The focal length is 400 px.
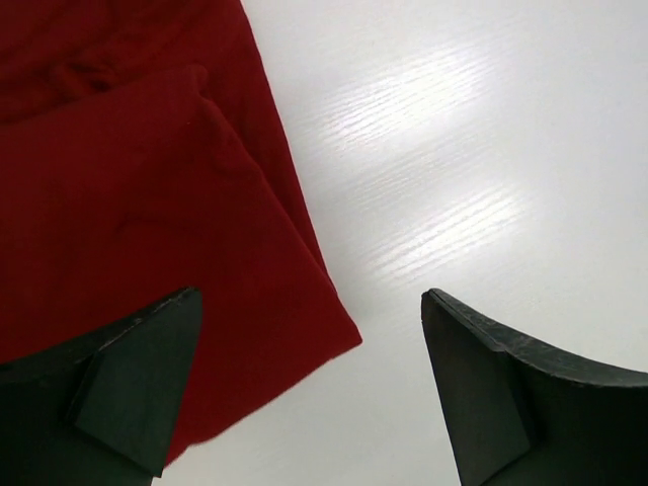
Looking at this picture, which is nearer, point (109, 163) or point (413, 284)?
point (109, 163)

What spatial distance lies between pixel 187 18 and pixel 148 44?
0.077 feet

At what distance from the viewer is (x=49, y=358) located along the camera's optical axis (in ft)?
0.266

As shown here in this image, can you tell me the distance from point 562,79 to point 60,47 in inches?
11.65

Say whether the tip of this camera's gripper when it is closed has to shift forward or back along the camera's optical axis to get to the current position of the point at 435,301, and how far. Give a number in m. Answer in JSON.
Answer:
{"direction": "back", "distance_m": 0.019}

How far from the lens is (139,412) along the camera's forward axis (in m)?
0.100

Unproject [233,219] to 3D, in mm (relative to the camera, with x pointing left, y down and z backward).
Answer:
(52, -16, -221)

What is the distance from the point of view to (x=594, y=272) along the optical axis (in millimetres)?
308

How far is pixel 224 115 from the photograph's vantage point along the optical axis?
0.210 metres

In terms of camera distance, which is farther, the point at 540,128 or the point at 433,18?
the point at 540,128

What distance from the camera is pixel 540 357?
0.078 m

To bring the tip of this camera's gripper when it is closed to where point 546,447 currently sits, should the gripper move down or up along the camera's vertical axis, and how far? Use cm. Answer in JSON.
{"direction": "down", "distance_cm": 1.7}

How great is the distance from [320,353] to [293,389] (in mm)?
32

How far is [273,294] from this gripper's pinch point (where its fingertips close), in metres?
0.086

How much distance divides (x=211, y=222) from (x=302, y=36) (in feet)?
0.369

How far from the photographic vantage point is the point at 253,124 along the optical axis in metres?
0.216

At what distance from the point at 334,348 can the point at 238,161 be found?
0.418 feet

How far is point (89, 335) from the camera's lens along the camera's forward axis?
96 mm

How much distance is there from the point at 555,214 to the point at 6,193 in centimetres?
33.6

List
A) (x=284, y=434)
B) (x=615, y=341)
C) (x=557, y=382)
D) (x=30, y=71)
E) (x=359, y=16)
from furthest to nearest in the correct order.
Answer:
1. (x=615, y=341)
2. (x=284, y=434)
3. (x=359, y=16)
4. (x=30, y=71)
5. (x=557, y=382)

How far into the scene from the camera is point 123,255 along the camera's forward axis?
0.692ft

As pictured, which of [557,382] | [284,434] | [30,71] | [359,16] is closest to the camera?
[557,382]

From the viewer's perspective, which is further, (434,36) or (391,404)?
(391,404)

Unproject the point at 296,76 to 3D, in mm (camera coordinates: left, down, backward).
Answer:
(17, -95, -217)

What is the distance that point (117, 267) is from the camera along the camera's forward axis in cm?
21.1

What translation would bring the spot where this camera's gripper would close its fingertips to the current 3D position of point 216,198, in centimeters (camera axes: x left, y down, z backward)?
(5.5, -4.3, -6.7)

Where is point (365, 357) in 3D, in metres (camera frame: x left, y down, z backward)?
(-0.026, 0.073, -0.266)
